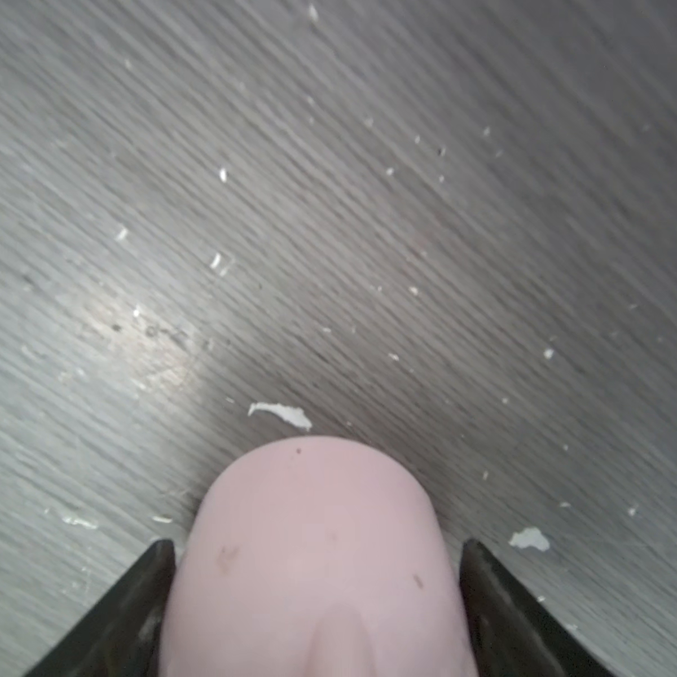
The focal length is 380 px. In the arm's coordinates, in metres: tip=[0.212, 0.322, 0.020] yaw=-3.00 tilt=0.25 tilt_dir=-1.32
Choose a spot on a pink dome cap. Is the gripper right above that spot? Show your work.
Pink dome cap: at (317, 493)
Spot straight below the gripper: (325, 535)
Offset right in the image ~ -0.002 m
Offset up in the image ~ 0.023 m
Image right, in the arm's axes = (cos(yaw), sin(yaw)) = (cos(-3.00), sin(-3.00)) = (-0.990, -0.141)
Image up, in the arm's axes = (-sin(yaw), cos(yaw)) = (0.141, -0.990)
Move = offset right * image right + offset up * image up = -0.002 * (-0.990, -0.141) + 0.023 * (0.141, -0.990) = (0.005, -0.022) m
New position = tip + move = (0.212, 0.322) + (0.005, -0.022) = (0.217, 0.300) m
Length of the move = sqrt(0.005**2 + (-0.022)**2) = 0.023 m
Lined up (within 0.02 m)? 0.023 >= 0.02, so no
